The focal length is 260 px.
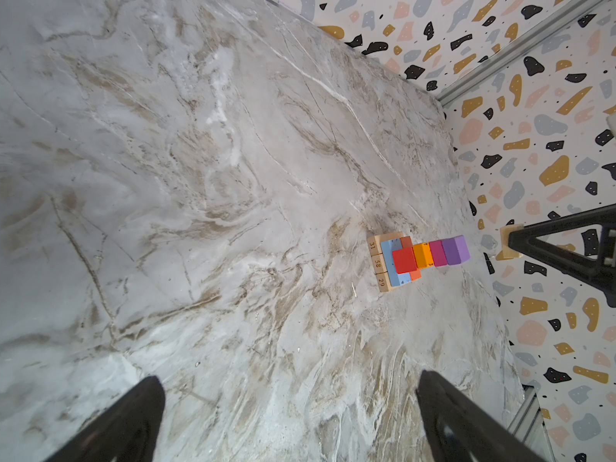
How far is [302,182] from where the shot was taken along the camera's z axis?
0.335 metres

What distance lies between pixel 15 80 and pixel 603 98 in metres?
0.907

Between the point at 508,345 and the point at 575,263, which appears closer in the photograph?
the point at 575,263

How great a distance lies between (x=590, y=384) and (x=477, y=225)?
1.267ft

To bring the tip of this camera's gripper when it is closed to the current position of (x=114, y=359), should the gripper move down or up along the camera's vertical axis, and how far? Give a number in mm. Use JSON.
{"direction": "down", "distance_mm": 31}

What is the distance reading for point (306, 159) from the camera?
35.1cm

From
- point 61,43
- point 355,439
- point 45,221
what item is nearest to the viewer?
point 45,221

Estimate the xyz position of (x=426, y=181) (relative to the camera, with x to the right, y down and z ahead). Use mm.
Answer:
(245, -95, 564)

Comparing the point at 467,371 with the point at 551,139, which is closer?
the point at 467,371

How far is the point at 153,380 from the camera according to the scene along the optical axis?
0.087 meters

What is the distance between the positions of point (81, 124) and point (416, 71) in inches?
27.46

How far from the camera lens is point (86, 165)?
19.4cm

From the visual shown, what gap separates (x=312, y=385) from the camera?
26.9 cm

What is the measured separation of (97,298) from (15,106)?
0.457 ft

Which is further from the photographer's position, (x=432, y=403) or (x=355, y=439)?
(x=355, y=439)

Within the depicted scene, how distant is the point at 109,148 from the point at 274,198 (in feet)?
0.516

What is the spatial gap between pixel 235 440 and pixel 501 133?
0.828m

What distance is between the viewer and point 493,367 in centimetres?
54.6

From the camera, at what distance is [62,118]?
0.192m

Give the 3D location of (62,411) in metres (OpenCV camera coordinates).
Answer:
(-0.155, 0.106, 0.152)

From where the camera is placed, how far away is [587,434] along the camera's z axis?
59.2 cm

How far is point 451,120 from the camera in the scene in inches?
30.63

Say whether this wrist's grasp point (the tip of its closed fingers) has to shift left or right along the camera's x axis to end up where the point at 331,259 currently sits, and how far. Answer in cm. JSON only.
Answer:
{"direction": "right", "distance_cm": 3.5}

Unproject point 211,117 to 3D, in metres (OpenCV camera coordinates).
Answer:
(-0.103, -0.111, 0.275)

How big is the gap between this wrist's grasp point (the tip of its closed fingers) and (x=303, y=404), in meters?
0.199

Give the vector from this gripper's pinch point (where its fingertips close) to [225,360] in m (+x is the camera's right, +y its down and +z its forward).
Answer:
(-0.067, 0.051, 0.129)

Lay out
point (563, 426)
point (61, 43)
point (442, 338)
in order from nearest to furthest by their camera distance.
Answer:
point (61, 43), point (442, 338), point (563, 426)
